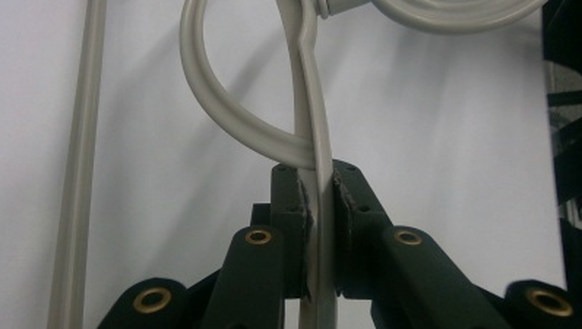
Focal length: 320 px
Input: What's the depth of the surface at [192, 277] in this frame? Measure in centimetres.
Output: The surface at [192, 277] sits about 13.8 cm away.
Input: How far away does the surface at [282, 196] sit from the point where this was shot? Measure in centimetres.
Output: I'd estimate 8.1 cm.
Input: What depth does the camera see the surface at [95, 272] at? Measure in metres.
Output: That's 0.123 m.
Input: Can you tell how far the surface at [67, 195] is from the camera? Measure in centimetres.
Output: About 13.7 cm.
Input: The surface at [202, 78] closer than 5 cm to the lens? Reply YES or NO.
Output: NO
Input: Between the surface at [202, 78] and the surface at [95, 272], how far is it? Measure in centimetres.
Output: 8.9 cm or so.
